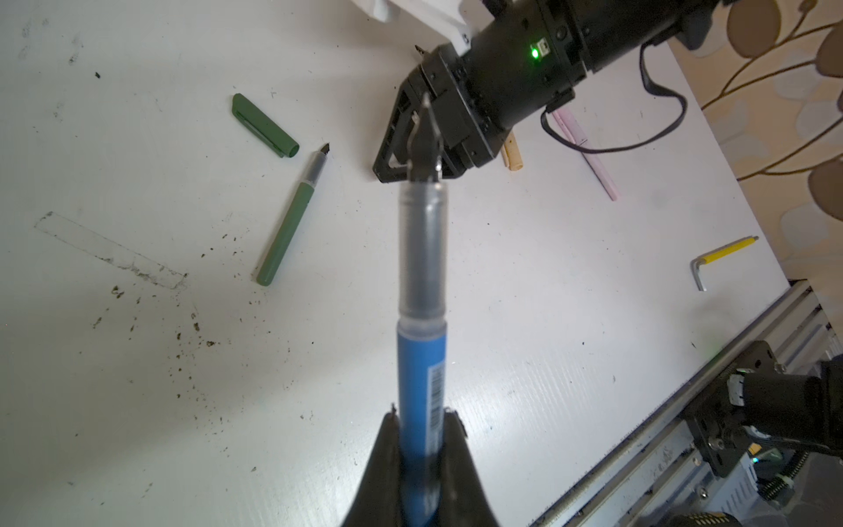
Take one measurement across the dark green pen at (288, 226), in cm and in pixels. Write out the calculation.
True size ≈ 12.1 cm
Opposite edges: (262, 285), (326, 143)
Apparent size = sqrt((326 - 262)^2 + (285 - 143)^2) = 156 px
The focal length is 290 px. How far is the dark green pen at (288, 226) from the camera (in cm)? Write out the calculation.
Depth = focal length * true size / apparent size = 290 * 12.1 / 156 = 22.5 cm
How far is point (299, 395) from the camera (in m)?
0.207
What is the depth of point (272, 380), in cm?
20.4
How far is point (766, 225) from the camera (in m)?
0.515
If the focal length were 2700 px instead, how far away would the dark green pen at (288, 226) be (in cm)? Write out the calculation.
Depth = focal length * true size / apparent size = 2700 * 12.1 / 156 = 209.4 cm
